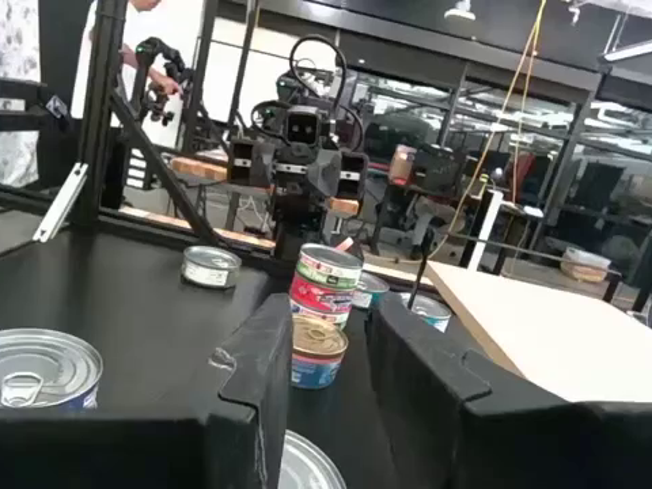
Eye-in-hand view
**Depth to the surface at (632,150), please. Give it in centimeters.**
roughly 369 cm

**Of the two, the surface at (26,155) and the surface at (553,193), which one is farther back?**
the surface at (553,193)

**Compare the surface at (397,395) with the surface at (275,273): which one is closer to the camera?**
the surface at (397,395)

